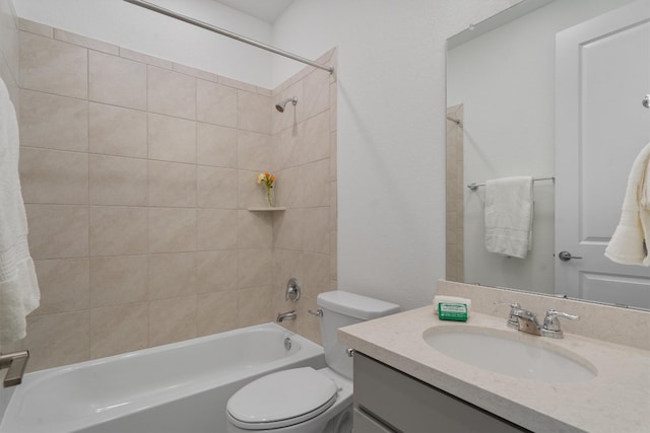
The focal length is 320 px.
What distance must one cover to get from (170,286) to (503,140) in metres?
1.99

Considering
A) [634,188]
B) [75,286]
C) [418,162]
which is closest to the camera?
[634,188]

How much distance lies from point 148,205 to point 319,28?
5.00ft

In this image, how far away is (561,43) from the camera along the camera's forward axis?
3.16ft

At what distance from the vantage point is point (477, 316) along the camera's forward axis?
107 centimetres

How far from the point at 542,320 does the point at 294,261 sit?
1526 mm

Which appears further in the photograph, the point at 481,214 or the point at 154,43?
the point at 154,43

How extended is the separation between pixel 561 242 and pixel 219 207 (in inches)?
75.3

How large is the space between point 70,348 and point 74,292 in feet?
0.99

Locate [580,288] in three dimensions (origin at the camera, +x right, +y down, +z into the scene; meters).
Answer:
(0.74, 0.21, 0.92)

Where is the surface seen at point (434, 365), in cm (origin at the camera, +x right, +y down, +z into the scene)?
(24, 33, 69)

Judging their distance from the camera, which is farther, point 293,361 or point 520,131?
point 293,361

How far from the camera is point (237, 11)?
7.54ft

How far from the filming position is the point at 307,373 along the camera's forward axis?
1.45 meters

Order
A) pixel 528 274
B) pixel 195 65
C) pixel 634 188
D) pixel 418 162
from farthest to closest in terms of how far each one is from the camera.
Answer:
1. pixel 195 65
2. pixel 418 162
3. pixel 528 274
4. pixel 634 188

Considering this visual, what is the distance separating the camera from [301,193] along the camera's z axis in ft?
6.97

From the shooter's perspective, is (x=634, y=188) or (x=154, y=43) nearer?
(x=634, y=188)

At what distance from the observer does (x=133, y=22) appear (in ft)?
6.23

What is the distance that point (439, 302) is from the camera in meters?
1.06

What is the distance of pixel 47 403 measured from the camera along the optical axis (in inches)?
60.8

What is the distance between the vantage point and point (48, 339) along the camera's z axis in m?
1.66

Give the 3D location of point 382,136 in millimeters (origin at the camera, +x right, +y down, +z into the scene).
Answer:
(280, -391, 1539)

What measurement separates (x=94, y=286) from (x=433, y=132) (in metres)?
1.95
